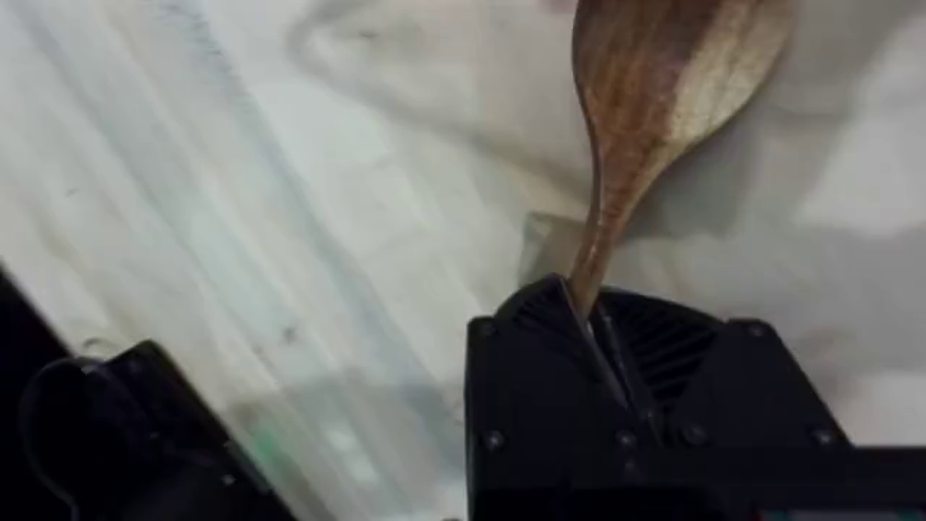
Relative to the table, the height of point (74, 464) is 18 millimeters.
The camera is 224 millimeters above the table.
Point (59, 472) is 18 millimeters above the table.
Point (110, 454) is 17 millimeters above the table.
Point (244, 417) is 0 millimeters above the table.
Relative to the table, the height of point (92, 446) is 16 millimeters.
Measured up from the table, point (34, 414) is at 15 millimeters.
